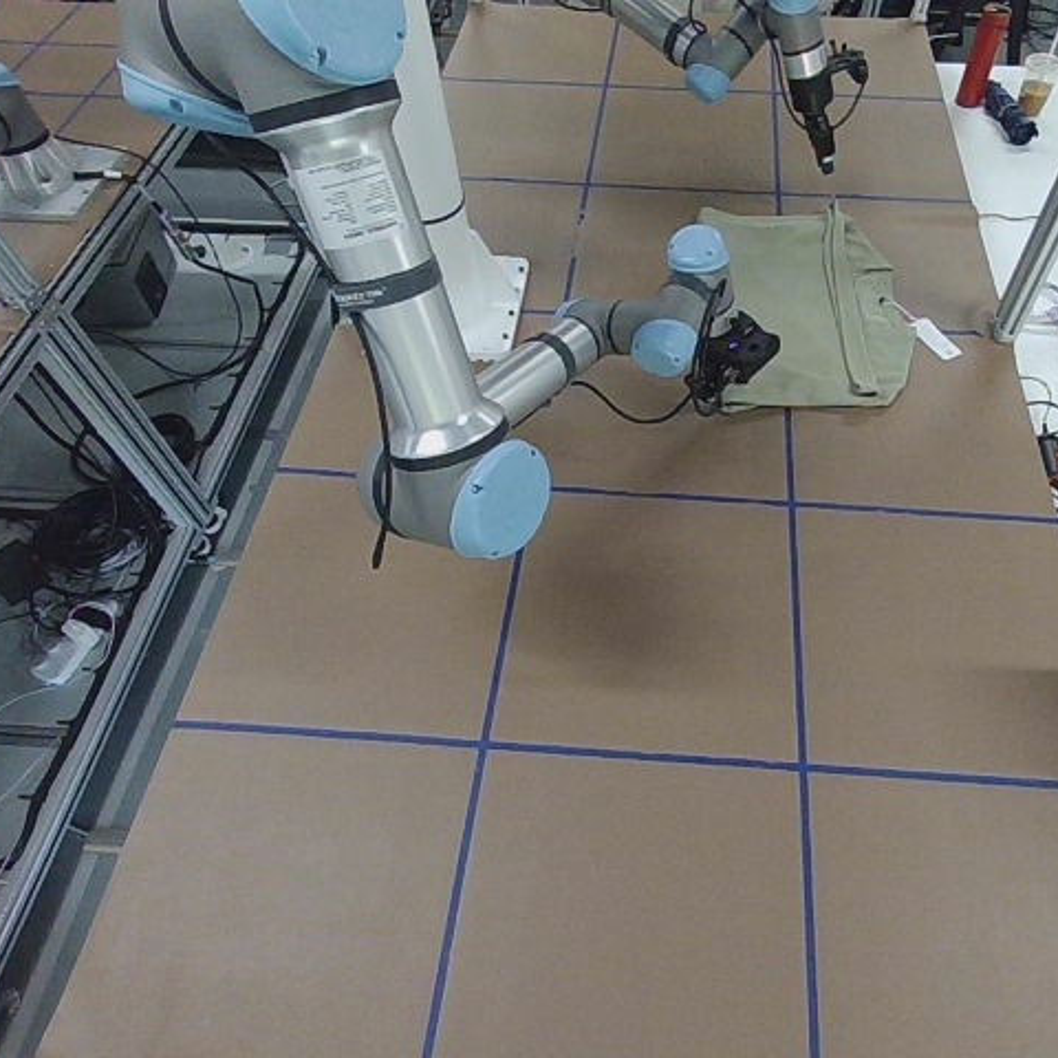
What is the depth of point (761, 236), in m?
1.586
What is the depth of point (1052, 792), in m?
0.985
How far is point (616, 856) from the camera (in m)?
0.946
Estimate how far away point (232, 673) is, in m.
1.072
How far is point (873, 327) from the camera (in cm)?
145.6
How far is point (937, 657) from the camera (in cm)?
109.2
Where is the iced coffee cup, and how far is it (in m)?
(1043, 71), 2.014 m
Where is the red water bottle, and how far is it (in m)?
(990, 34), 1.938 m
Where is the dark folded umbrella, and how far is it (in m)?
(999, 102), 2.035 m
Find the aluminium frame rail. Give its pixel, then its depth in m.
(42, 307), 1.542 m
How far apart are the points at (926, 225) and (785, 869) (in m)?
1.276
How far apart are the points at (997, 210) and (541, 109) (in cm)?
106.4
